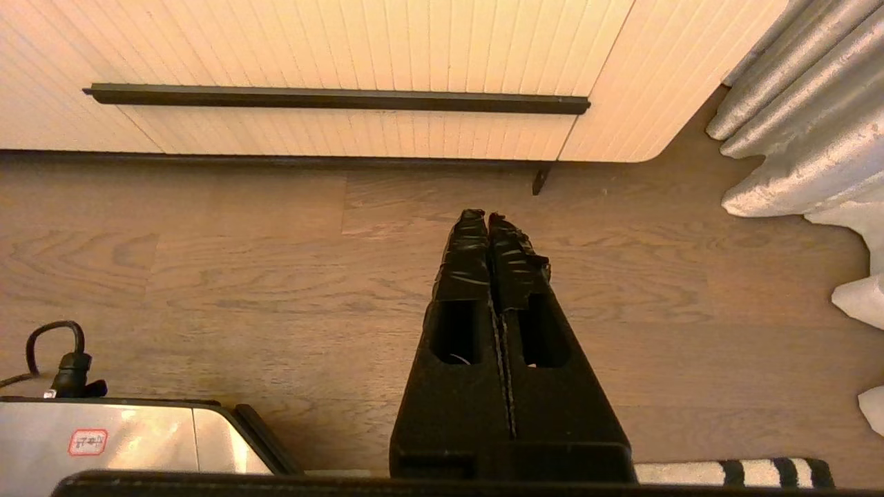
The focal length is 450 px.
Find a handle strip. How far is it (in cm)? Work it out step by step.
Pixel: (335, 98)
Edge pixels: (84, 93), (589, 106)
Span in the image = sqrt((589 - 84)^2 + (106 - 93)^2) = 505 px
Physical span ≈ 59.7 cm
Depth = focal length * physical span / span in the image = 450 * 59.7 / 505 = 53.2 cm
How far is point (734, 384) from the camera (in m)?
0.668
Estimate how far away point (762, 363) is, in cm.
67.9
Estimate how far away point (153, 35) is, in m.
0.451
